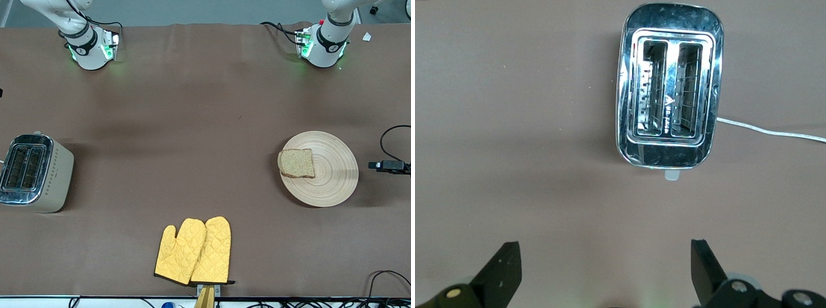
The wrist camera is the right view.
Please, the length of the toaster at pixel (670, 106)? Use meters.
End to end, the toaster at pixel (670, 106) spans about 0.243 m.
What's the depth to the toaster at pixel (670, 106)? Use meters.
The toaster at pixel (670, 106) lies at roughly 0.434 m from the camera.
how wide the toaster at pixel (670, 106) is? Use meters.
The real-world width of the toaster at pixel (670, 106) is close to 0.153 m.
